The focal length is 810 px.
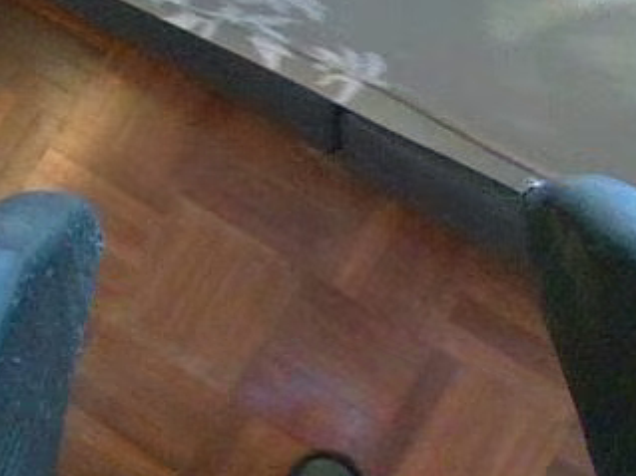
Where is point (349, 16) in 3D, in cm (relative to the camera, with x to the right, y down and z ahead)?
(1.3, -9.8, 34.8)

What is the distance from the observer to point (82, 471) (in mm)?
705

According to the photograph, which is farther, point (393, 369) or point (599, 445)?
point (393, 369)

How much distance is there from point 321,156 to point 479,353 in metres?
0.220

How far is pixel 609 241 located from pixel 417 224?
625 mm

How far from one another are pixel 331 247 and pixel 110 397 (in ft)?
0.768

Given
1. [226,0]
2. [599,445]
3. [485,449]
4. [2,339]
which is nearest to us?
[2,339]

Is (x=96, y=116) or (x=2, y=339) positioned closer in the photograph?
(x=2, y=339)

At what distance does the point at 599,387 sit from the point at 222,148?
63.8cm

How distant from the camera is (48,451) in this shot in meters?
0.084

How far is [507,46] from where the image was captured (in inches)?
12.32

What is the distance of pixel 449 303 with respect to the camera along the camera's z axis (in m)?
0.708

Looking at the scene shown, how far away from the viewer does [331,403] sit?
70.1 cm

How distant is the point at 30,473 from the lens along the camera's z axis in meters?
0.077

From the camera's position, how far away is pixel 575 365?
0.309ft

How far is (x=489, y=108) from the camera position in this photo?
36.3 cm

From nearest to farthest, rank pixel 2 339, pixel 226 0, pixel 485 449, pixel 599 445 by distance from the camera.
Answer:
pixel 2 339 → pixel 599 445 → pixel 226 0 → pixel 485 449

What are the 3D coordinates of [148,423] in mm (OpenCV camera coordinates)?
(-150, 161, 706)

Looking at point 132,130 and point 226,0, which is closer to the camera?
point 226,0

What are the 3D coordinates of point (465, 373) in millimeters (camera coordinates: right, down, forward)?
(125, 116, 707)

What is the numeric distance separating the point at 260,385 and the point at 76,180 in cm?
24.5

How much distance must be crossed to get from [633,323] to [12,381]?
0.058 meters

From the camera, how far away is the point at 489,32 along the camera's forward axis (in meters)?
0.310
